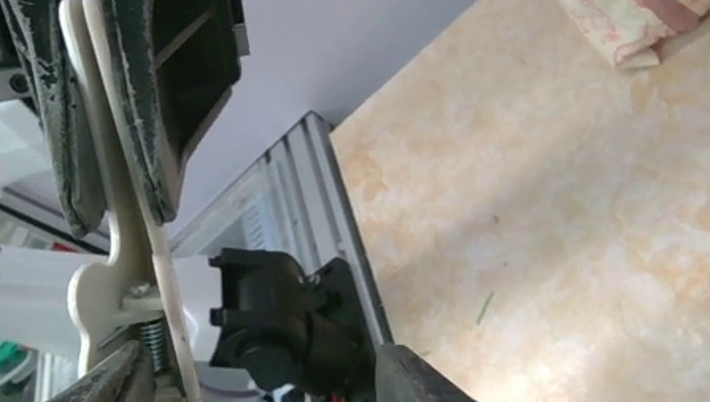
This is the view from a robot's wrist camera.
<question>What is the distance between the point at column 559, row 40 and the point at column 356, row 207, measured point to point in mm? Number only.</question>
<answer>226</answer>
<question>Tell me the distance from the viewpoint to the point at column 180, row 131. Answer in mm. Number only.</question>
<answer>174</answer>
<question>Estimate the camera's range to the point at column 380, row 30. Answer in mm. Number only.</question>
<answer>734</answer>
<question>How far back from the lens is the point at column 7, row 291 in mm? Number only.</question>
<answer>414</answer>
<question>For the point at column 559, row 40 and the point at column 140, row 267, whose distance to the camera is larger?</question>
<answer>point at column 559, row 40</answer>
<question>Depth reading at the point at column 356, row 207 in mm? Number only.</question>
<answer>663</answer>
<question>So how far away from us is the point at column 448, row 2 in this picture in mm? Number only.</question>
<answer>726</answer>
